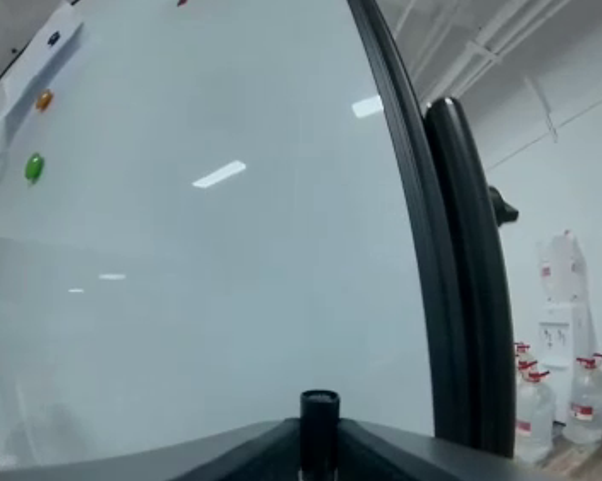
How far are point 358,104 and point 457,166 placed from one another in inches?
2.71

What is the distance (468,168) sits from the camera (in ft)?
0.36

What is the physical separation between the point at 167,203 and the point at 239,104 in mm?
78

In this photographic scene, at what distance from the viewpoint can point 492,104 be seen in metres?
2.18

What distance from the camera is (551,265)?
154.5 cm

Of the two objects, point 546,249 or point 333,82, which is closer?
point 333,82

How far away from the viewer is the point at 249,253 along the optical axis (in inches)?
5.46

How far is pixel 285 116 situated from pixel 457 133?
0.317ft

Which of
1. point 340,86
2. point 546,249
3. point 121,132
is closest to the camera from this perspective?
point 340,86

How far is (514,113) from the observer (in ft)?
6.36

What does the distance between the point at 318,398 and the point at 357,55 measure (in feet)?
0.66

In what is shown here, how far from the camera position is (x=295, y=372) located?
0.12 meters

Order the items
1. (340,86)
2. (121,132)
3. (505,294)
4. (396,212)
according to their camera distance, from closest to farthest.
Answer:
1. (505,294)
2. (396,212)
3. (340,86)
4. (121,132)

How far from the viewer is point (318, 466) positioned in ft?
0.26

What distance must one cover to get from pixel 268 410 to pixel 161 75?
26.2 centimetres

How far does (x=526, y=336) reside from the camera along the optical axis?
1669 mm

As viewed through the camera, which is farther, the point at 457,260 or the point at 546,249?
the point at 546,249

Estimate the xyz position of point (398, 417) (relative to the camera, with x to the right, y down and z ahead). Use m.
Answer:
(0.049, 0.087, 0.103)

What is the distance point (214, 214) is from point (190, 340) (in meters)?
0.08

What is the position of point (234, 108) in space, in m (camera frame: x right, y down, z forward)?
(-0.043, -0.088, 0.164)

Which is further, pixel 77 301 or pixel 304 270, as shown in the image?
pixel 77 301

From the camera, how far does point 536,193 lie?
5.760 ft

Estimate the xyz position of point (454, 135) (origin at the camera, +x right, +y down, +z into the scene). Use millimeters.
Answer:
(75, -55, 116)
